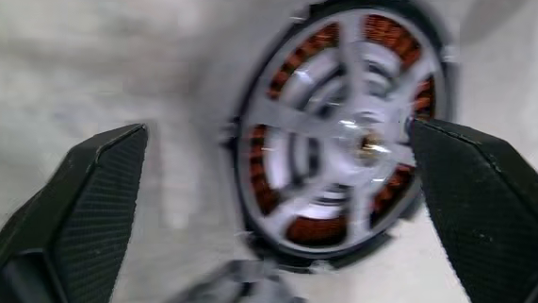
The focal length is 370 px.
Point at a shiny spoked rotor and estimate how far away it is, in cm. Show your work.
Pixel: (325, 159)
Edges: (297, 253), (377, 8)
Size in pixels = √((377 - 297)² + (253 - 8)²) = 258 px
Physical size ≈ 8.3 cm
Depth = focal length × physical size / size in pixels = 370 × 8.3 / 258 = 11.9 cm
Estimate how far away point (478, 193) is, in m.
0.07
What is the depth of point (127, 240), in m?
0.09
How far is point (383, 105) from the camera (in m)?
0.12
